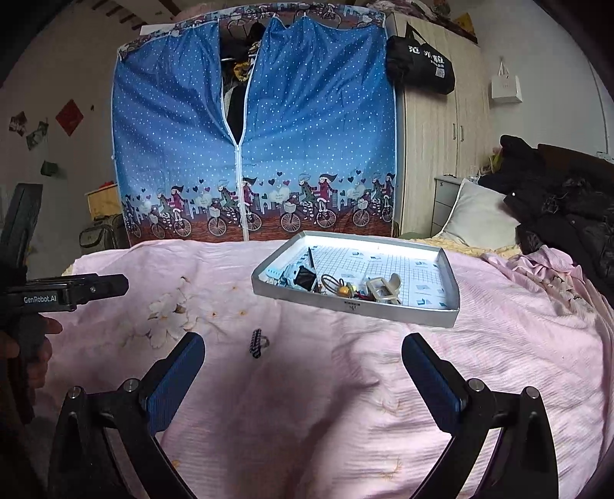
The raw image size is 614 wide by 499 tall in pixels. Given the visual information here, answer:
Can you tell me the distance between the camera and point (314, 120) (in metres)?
0.907

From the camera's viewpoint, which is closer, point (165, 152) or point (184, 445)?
point (184, 445)

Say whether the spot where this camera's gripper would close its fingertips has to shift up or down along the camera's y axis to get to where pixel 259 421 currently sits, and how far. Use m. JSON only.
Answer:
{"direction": "down", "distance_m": 0.112}

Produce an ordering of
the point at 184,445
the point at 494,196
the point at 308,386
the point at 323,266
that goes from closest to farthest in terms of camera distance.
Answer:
the point at 184,445 → the point at 308,386 → the point at 323,266 → the point at 494,196

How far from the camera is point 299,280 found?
36.3cm

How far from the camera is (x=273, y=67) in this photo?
0.769m

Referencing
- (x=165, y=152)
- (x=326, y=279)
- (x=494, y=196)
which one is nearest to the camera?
(x=326, y=279)

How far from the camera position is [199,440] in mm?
157

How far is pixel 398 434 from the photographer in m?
0.166

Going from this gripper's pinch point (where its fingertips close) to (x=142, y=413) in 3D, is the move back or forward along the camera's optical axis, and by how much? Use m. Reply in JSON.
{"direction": "back", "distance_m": 0.079}

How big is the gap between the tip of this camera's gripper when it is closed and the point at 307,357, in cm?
16.1

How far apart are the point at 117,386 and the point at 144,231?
115.7 centimetres

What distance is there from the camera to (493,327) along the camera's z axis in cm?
26.2

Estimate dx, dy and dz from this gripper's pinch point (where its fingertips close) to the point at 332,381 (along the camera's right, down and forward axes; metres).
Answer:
(0.031, 0.088, 0.108)

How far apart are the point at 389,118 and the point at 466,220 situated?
636 millimetres

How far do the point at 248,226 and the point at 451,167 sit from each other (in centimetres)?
118.0

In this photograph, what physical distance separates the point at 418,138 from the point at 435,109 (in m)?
0.228

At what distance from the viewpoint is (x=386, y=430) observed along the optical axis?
6.79 inches

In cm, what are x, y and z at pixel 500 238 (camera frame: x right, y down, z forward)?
(65.7, -9.9, 57.8)

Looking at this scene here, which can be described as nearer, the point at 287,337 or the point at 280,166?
the point at 287,337

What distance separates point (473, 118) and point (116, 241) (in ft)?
7.454

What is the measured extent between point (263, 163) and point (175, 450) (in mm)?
1049

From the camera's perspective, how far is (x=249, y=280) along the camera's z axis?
0.436 meters

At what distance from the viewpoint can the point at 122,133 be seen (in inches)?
32.96

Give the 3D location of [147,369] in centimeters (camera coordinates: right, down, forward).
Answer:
(-20.4, 13.3, 24.0)

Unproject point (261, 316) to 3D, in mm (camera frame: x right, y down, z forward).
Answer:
(-65, 76, 361)

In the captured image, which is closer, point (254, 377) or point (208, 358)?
point (254, 377)
